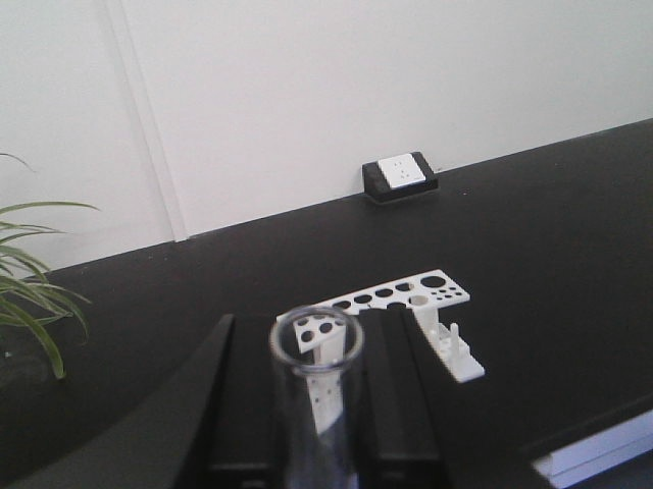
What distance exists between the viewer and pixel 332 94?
1.071 metres

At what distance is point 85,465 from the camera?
0.225ft

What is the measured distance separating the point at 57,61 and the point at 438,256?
746mm

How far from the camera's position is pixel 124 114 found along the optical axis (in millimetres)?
957

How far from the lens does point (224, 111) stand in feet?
3.326

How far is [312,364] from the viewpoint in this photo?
9.8 cm

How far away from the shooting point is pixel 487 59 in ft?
3.804

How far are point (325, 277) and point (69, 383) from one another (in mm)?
404

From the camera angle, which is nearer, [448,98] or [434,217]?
[434,217]

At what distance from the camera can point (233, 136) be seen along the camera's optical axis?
1.037 meters

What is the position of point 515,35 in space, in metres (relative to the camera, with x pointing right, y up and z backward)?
(0.453, 0.429, -1.160)

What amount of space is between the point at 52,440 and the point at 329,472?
628mm

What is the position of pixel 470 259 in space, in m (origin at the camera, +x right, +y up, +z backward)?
(0.255, -0.060, -0.837)

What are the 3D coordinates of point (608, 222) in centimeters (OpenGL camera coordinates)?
(50.7, 0.1, -88.7)

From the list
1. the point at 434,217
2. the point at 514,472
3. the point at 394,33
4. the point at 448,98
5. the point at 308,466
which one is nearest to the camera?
the point at 514,472

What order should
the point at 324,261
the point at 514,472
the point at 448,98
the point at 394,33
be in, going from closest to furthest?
the point at 514,472, the point at 324,261, the point at 394,33, the point at 448,98

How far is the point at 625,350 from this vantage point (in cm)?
60.3

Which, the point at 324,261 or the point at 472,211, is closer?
the point at 324,261

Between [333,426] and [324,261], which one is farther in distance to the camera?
[324,261]

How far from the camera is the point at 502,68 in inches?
46.46

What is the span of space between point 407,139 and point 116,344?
0.753 meters

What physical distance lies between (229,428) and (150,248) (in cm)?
102.4

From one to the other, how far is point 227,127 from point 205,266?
28.9cm
